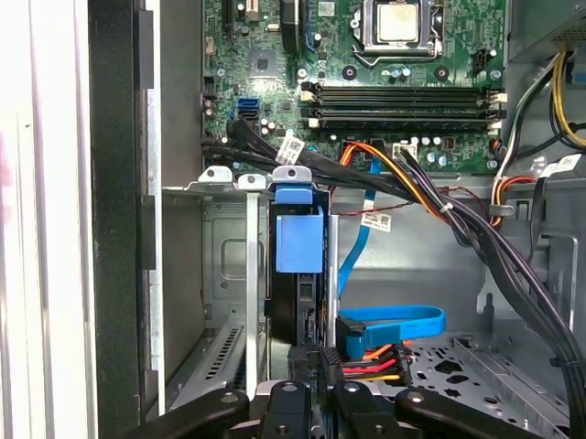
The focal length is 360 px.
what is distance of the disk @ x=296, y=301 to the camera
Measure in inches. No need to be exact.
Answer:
The disk @ x=296, y=301 sits about 7 in away.
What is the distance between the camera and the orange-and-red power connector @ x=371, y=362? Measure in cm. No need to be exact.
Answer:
About 17 cm from the camera.
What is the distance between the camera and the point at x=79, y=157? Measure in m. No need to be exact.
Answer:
Its depth is about 0.33 m.
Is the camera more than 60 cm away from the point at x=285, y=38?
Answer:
no
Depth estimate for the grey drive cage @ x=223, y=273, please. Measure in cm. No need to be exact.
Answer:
The camera is 32 cm from the grey drive cage @ x=223, y=273.
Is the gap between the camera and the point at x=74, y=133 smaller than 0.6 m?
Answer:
yes
